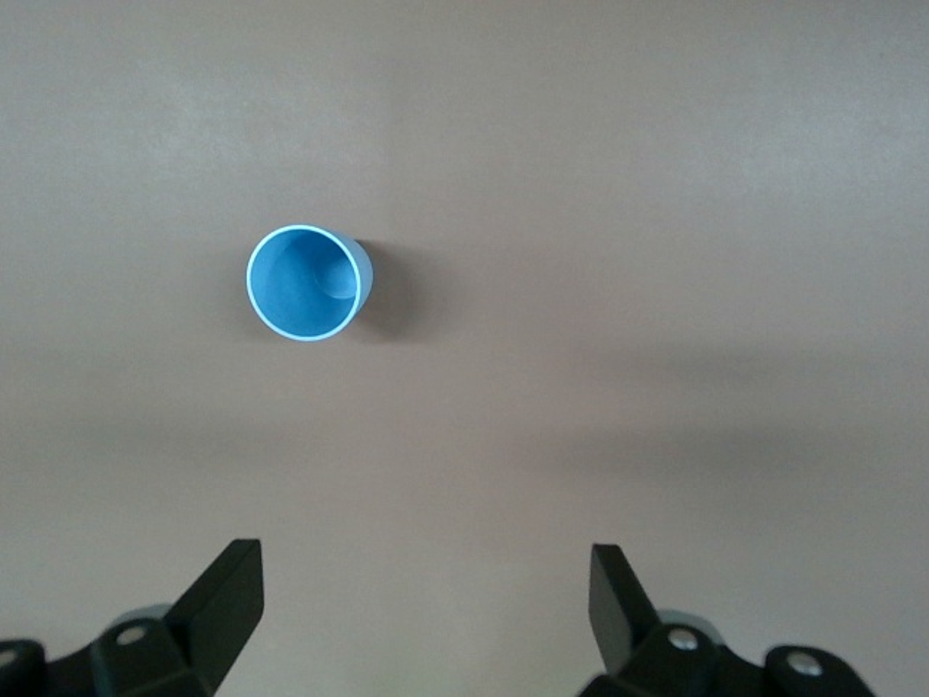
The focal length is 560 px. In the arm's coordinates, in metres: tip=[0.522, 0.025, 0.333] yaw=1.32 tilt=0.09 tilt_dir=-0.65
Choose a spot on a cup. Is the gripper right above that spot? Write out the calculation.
Cup: pixel (308, 283)
Spot straight below the gripper: (464, 343)
Error right in the image ≈ -0.131 m
Error up in the image ≈ 0.055 m
Image right, in the arm's axes = (cos(yaw), sin(yaw)) = (cos(1.32), sin(1.32)) = (0.248, 0.969)
Image up, in the arm's axes = (-sin(yaw), cos(yaw)) = (-0.969, 0.248)
Move = error right · image right + error up · image up = -0.131 · (0.248, 0.969) + 0.055 · (-0.969, 0.248) = (-0.086, -0.113) m
Goal = tip + move = (0.522, 0.025) + (-0.086, -0.113) = (0.436, -0.088) m
Distance to move = √((-0.086)² + (-0.113)²) = 0.142 m
Lined up (within 0.02 m)? 0.142 ≥ 0.02, so no
